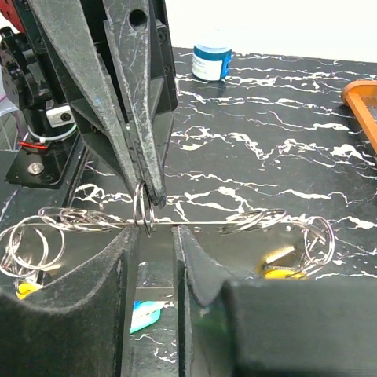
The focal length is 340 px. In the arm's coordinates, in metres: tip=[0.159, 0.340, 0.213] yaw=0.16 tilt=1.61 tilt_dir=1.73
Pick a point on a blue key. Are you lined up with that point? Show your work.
Blue key: at (148, 316)
Spot straight below the gripper: (153, 364)
Gap right in the picture ≈ -0.006 m
Gap up in the picture ≈ 0.039 m
Picture right, in the arm's axes = (cos(yaw), sin(yaw)) = (cos(0.16), sin(0.16)) = (0.987, 0.159)
Picture up, in the arm's axes = (-sin(yaw), cos(yaw)) = (-0.159, 0.987)
Move = gap right * picture right + gap up * picture up = -0.006 * (0.987, 0.159) + 0.039 * (-0.159, 0.987) = (-0.012, 0.038) m
New position = tip + move = (0.159, 0.340) + (-0.012, 0.038) = (0.147, 0.378) m
Distance to move = sqrt((-0.012)^2 + 0.038^2) = 0.040 m
Lined up (within 0.02 m)? 0.040 >= 0.02, so no
